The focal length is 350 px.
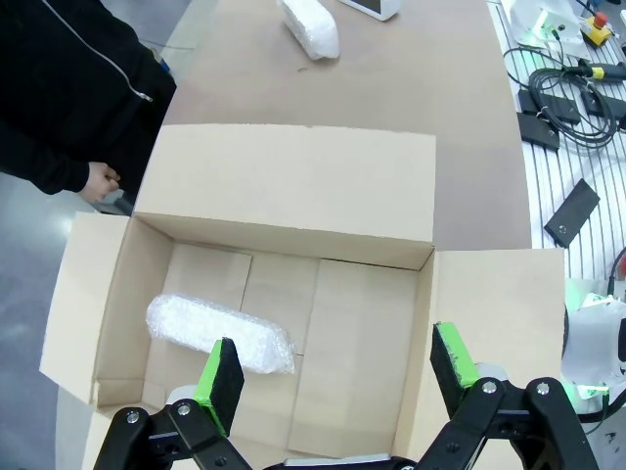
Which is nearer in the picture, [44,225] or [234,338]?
[234,338]

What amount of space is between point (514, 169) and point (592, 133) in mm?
334

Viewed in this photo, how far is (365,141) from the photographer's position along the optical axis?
0.367m

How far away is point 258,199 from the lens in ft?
1.206

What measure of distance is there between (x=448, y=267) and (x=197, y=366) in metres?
0.332

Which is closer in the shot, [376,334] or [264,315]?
[376,334]

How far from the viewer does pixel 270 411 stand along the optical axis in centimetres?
39.6

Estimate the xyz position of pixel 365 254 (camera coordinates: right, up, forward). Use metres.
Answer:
(0.060, -0.017, 0.398)

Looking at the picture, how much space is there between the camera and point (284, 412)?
1.289ft

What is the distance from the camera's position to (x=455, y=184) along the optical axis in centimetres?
45.6

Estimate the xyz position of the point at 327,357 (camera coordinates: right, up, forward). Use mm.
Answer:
(18, -141, 405)

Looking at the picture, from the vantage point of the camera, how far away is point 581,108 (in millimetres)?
604

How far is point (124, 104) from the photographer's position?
63.5 centimetres

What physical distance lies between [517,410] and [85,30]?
784 millimetres

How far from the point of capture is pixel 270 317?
43.2 centimetres

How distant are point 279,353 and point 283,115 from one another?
362mm

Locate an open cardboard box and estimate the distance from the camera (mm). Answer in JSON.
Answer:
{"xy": [292, 186], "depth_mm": 366}

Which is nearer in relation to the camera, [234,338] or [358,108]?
[234,338]
